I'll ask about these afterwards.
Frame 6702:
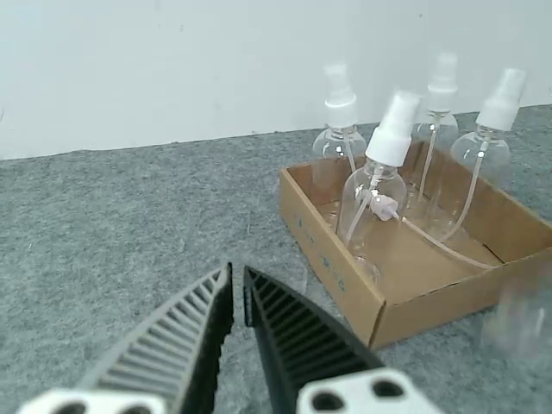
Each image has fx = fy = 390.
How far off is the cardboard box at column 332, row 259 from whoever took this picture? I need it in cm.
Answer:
27.7
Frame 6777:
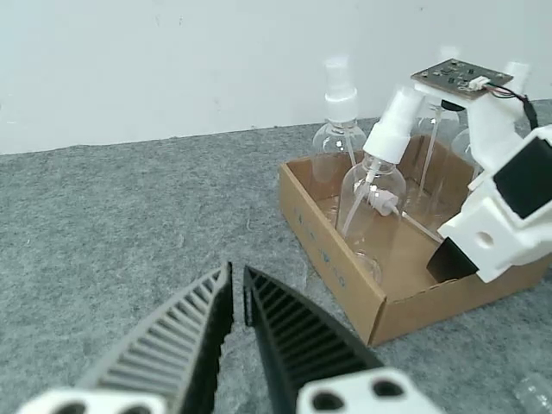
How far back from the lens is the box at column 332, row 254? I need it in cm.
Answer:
27.5
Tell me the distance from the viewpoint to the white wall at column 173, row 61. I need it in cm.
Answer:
43.5
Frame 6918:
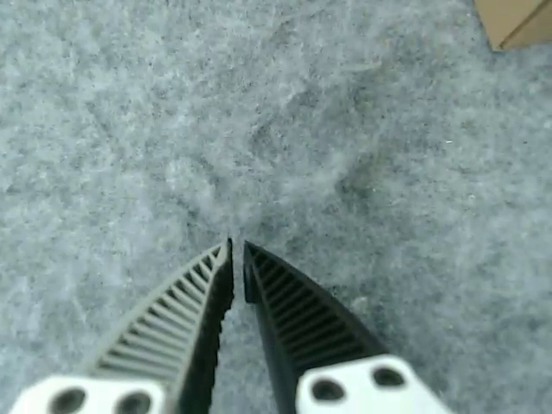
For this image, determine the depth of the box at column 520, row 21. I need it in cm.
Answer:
14.4
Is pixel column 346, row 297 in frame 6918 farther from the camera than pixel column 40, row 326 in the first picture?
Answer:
No.
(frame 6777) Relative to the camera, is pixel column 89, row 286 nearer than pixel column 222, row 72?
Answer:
Yes.
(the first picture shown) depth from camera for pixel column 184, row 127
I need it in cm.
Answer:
48.5
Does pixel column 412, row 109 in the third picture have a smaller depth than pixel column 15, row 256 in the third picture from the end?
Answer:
Yes.
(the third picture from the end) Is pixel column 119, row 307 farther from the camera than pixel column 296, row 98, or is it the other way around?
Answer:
pixel column 296, row 98
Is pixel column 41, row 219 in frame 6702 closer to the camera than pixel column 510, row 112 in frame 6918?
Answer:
No.
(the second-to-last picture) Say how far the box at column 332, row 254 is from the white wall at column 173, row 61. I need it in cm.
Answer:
29.7
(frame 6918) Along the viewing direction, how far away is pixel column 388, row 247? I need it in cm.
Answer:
14.1
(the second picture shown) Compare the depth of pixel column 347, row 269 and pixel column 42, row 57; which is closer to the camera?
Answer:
pixel column 347, row 269
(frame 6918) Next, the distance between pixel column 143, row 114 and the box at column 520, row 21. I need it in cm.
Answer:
14.6
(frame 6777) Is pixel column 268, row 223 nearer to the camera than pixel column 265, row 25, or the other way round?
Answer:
pixel column 268, row 223
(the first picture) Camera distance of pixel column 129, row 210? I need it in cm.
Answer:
38.2
